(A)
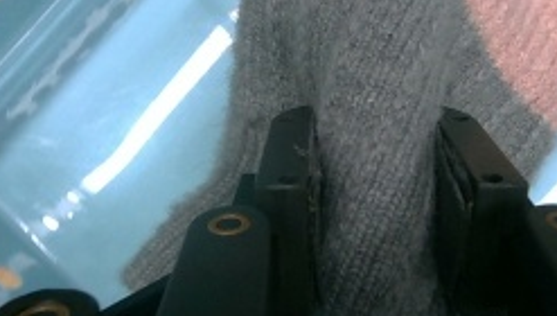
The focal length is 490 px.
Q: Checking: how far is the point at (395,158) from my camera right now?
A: 3.5 inches
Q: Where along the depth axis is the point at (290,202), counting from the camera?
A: 3.0 inches
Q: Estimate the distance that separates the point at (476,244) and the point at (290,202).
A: 1.2 inches
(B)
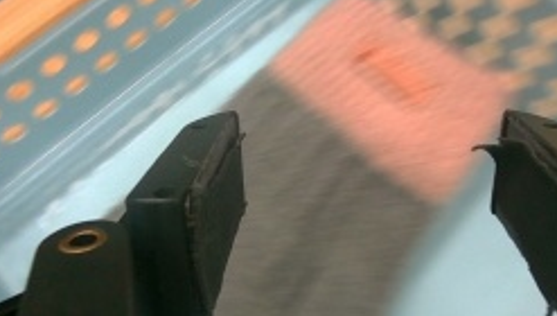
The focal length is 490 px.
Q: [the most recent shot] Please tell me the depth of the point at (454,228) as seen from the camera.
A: 7.7 inches
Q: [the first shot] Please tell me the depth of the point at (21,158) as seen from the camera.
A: 6.9 inches
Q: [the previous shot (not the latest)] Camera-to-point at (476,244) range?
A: 3.0 inches
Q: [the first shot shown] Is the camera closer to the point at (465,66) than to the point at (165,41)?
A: yes
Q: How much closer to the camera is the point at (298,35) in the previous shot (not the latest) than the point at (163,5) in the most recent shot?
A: 3.8 inches
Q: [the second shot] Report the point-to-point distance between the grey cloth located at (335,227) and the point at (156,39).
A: 4.4 inches
